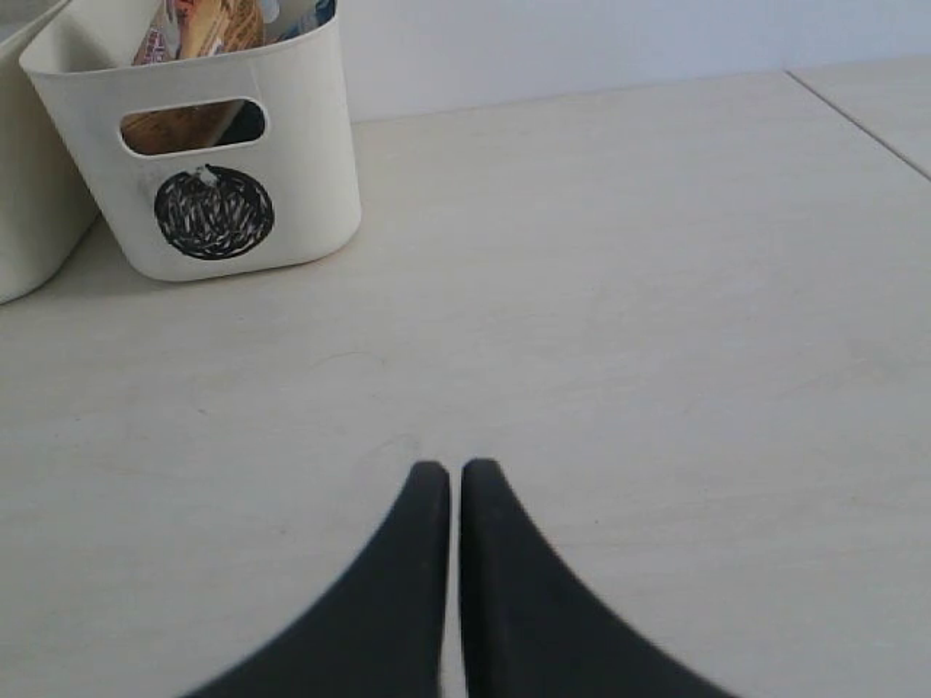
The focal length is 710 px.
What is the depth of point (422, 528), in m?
0.092
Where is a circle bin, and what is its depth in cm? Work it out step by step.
Position in the image: (313, 176)
Edge pixels: (67, 149), (347, 115)
Size in pixels = sqrt((347 - 67)^2 + (149 - 115)^2) = 282 px
Physical size ≈ 15.8 cm
Distance from the camera = focal length * physical size / size in pixels = 710 * 15.8 / 282 = 39.8 cm
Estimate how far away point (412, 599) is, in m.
0.076
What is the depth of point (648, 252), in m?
0.458
